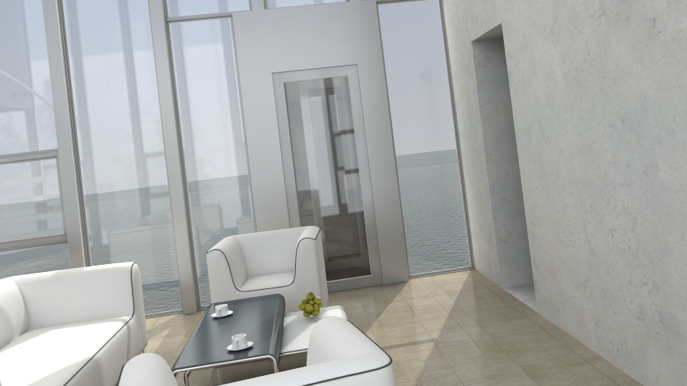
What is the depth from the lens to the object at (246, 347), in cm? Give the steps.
Opposite edges: (226, 349), (253, 344)
Actual span parallel to the image plane ≈ 13.9 cm
Apparent span = sqrt((253 - 226)^2 + (349 - 344)^2) = 27 px
Focal length ≈ 690 px
Depth = focal length * actual span / apparent span = 690 * 13.9 / 27 = 355.2 cm
